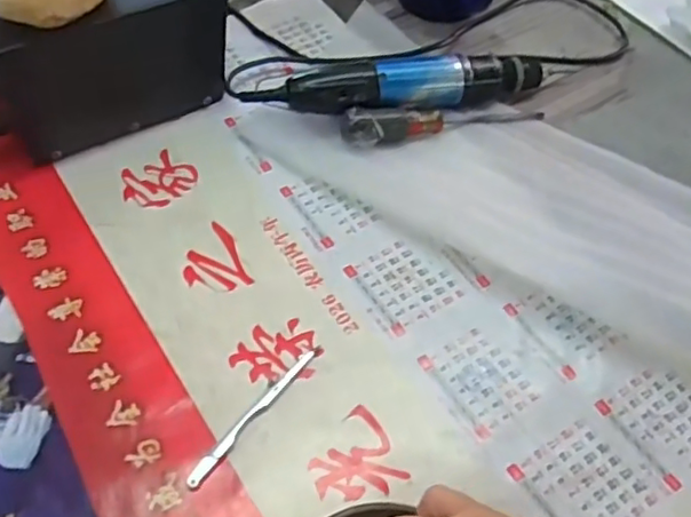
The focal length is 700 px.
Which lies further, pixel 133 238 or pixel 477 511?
pixel 133 238

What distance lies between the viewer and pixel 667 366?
1.427 ft

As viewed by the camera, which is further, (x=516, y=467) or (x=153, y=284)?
(x=153, y=284)

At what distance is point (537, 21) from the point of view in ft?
2.137

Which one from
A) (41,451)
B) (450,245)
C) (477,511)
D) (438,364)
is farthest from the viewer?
(450,245)

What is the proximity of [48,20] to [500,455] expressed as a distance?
37.5 cm

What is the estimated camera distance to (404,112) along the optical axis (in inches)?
20.78

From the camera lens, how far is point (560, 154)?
54.2 centimetres

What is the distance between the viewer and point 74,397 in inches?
15.82

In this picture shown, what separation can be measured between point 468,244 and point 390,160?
3.57 inches

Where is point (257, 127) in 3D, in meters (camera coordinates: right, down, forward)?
(-0.067, -0.101, 0.538)

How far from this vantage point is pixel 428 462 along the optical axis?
1.282 feet

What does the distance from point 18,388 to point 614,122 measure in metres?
0.486

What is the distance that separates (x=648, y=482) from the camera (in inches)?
15.42

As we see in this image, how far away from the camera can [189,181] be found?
506 mm

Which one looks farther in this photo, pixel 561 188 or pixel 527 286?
pixel 561 188

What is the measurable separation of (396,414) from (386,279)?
9.7cm

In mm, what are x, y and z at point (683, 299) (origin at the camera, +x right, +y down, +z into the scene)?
(220, 26, 455)

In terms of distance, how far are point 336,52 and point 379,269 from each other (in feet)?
0.747

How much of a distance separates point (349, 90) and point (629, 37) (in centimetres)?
30.3

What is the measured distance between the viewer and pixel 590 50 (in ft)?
2.081

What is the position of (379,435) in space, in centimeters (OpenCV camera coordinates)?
(1.9, 10.1, 40.1)

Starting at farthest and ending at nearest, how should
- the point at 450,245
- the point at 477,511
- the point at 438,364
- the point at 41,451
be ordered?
the point at 450,245, the point at 438,364, the point at 41,451, the point at 477,511
